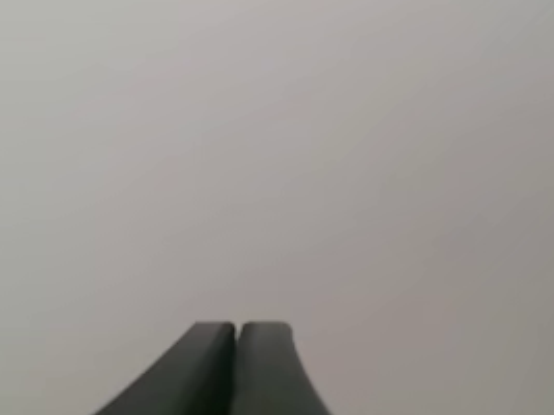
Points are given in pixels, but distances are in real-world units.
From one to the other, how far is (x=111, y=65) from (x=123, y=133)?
43 millimetres

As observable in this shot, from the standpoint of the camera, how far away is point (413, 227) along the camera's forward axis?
0.52 metres

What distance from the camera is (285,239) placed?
0.52m

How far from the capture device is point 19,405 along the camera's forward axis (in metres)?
0.56

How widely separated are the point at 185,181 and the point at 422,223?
15.4cm

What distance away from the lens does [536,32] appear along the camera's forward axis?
0.49 metres

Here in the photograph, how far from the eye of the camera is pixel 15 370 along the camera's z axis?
550 mm

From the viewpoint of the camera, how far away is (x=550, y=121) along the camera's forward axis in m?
0.50

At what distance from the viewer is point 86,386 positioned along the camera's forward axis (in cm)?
55.1

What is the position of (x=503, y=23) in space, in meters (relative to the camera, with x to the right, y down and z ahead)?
(0.140, -0.114, 0.486)

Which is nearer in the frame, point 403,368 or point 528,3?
point 528,3

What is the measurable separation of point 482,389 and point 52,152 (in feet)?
1.06

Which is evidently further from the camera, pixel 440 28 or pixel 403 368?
pixel 403 368

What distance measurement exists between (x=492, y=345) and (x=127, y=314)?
9.57 inches

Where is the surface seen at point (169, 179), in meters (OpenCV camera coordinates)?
(-0.067, -0.018, 0.515)

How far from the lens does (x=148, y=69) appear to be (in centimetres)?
49.7

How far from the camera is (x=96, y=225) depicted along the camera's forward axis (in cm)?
52.3

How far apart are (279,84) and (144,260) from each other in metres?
0.14

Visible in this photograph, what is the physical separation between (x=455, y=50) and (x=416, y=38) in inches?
1.02

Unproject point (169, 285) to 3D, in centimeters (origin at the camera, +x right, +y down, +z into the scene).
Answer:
(-6.9, 5.0, 53.2)
